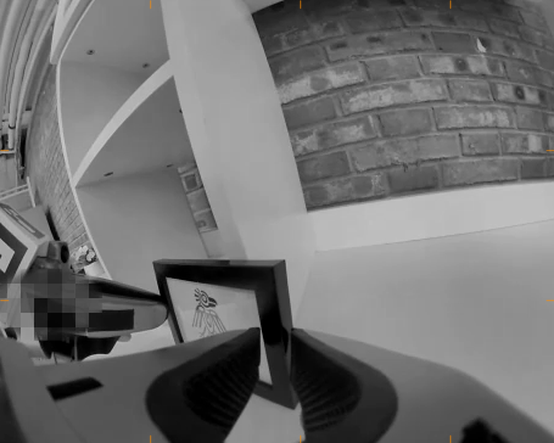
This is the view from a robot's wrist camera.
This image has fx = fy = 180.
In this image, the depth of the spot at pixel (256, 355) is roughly 0.093m.
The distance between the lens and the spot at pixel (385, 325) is 0.150m.
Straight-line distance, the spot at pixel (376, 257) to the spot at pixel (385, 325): 0.142m.
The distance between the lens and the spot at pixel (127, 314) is 0.116m.
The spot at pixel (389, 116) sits 0.317m from the camera.
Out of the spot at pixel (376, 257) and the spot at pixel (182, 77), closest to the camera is the spot at pixel (182, 77).
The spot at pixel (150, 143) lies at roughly 0.193m from the camera.
